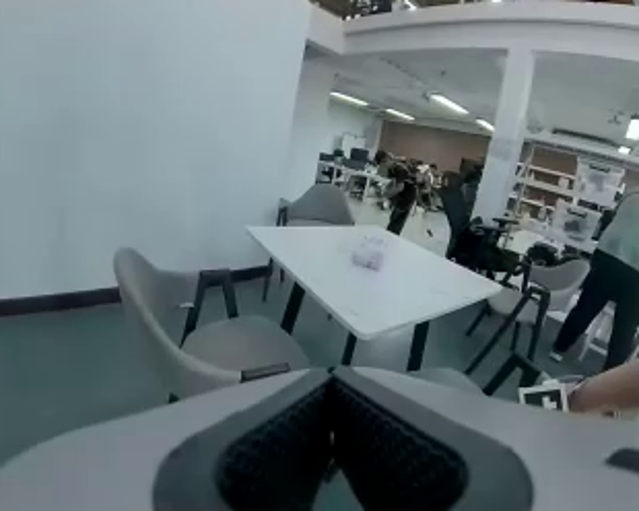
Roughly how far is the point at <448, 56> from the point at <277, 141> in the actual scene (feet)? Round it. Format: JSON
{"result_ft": 8}
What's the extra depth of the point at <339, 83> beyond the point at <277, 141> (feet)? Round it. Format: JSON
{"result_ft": 11}
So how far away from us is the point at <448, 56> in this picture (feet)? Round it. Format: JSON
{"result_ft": 10}
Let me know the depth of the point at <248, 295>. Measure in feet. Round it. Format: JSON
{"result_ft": 7}
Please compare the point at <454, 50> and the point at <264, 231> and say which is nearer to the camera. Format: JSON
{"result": "point at <264, 231>"}
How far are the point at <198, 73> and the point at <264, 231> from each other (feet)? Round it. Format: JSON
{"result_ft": 3}
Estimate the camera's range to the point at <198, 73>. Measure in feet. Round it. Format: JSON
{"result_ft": 5}
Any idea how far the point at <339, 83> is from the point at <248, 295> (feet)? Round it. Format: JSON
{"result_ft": 16}
